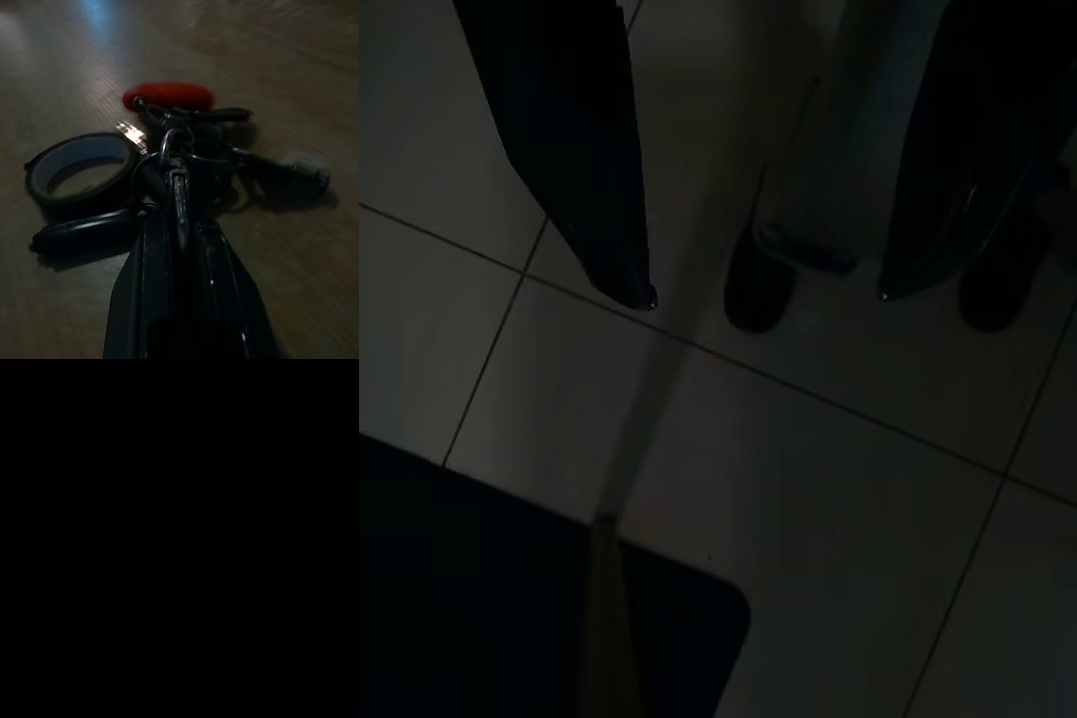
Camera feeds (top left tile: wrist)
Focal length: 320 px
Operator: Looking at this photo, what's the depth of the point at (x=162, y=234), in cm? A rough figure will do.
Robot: 9 cm.
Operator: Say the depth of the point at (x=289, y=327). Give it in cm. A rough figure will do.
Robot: 9 cm.
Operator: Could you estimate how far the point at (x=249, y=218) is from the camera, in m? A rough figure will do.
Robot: 0.12 m.
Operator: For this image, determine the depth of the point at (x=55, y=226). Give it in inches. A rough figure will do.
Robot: 4 in.
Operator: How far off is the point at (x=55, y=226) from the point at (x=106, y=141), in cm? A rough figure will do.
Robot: 5 cm.
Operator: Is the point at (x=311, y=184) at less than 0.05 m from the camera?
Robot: No.
